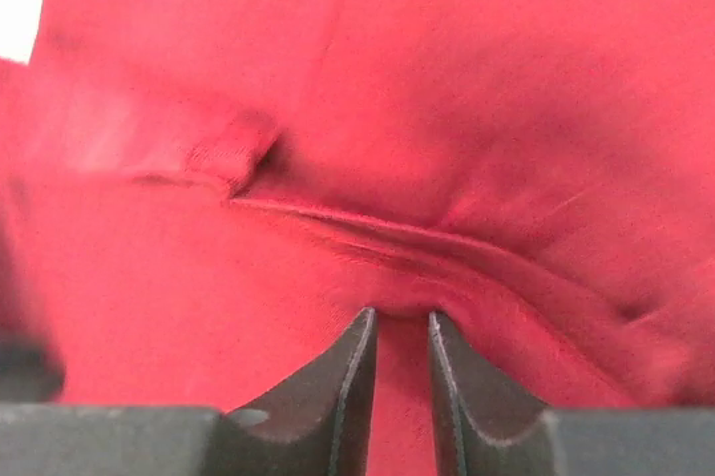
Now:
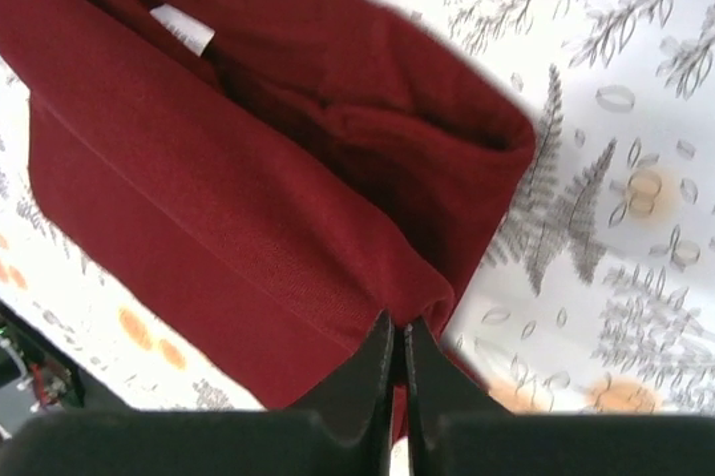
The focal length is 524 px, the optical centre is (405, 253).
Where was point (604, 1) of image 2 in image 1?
out of view
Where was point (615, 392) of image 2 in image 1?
out of view
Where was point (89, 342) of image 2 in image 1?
out of view
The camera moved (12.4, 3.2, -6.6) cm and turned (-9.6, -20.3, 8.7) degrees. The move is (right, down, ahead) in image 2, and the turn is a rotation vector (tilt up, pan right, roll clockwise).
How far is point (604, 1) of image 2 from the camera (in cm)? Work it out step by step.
Match in image 1: out of view, so can't triangulate
Depth ~ 13.9 cm
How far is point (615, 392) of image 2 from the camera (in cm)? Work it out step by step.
Match in image 1: out of view, so can't triangulate
Depth ~ 19.1 cm
